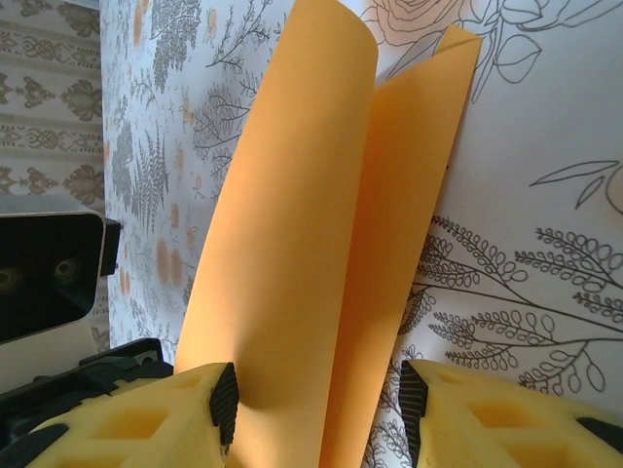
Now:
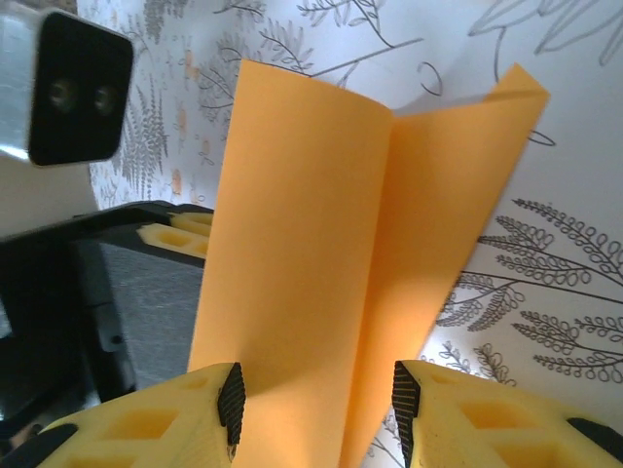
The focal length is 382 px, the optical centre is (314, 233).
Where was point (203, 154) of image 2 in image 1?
[196, 189]
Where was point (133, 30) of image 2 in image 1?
[144, 82]
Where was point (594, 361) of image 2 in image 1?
[487, 352]
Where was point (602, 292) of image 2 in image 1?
[487, 290]
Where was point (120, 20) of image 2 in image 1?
[134, 74]
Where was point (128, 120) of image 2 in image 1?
[138, 162]
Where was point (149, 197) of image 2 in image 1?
[152, 230]
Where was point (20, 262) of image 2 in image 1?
moved
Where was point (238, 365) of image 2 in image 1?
on the gripper
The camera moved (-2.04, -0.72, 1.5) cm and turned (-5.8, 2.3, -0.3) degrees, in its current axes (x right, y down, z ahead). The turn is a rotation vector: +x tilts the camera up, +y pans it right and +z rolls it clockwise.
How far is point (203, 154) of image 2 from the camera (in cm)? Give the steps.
Match in image 1: (196, 189)
Lens distortion: small
Without the rotation = (196, 189) rotated by (5.8, -2.3, 0.3) degrees = (177, 148)
Disparity in x = 177 − 203 = -26 px
Pixels from centre = 177 − 314 = -137 px
Depth = (focal length × move right − pixels from centre × move ahead) / disparity = (382 × (-2.04) − (-137) × 1.5) / (-26) = (-779.28 − (-205.5)) / (-26) = -573.78 / (-26) = 22.1 cm
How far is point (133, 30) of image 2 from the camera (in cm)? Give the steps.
Match in image 1: (144, 82)
Lens distortion: small
Without the rotation = (144, 82) rotated by (5.8, -2.3, 0.3) degrees = (118, 31)
Disparity in x = 118 − 133 = -15 px
Pixels from centre = 118 − 314 = -196 px
Depth = (focal length × move right − pixels from centre × move ahead) / disparity = (382 × (-2.04) − (-196) × 1.5) / (-15) = (-779.28 − (-294)) / (-15) = -485.28 / (-15) = 32.4 cm
